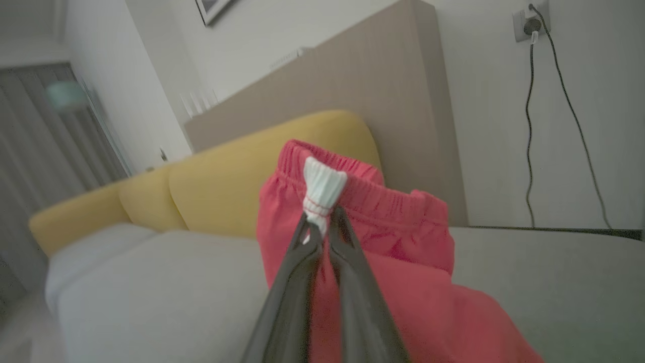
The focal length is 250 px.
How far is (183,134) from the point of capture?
5.399ft

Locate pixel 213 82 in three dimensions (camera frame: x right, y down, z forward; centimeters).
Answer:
(-75.3, -76.4, 168.8)

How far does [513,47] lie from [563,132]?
0.308m

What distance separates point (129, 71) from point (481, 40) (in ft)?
7.207

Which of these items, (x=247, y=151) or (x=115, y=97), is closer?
(x=247, y=151)

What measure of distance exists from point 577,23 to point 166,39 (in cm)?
206.9

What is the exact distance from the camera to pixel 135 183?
172.2cm

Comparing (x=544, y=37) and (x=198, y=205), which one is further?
(x=198, y=205)

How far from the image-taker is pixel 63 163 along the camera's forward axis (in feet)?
8.207

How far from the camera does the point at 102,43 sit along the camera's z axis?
1844mm

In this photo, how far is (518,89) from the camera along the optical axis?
76.3 centimetres

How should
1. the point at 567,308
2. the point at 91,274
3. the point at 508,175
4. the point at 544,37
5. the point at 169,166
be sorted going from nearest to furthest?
1. the point at 567,308
2. the point at 544,37
3. the point at 508,175
4. the point at 91,274
5. the point at 169,166

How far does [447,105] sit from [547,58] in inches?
11.58

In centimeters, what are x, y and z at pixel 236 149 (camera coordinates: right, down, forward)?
(-30.8, -15.2, 87.6)

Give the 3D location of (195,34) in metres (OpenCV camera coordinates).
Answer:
(-0.842, -1.050, 1.596)

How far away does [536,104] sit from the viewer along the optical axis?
0.751 meters

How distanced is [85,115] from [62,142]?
15.45 inches

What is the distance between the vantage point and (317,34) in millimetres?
1115

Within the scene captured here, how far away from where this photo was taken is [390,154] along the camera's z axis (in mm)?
840

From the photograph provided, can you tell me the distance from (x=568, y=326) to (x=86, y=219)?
2.827m

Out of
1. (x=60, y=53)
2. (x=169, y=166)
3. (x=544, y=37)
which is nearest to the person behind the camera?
(x=544, y=37)

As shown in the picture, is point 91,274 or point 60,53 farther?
point 60,53

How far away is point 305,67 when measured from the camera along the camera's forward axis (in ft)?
2.944
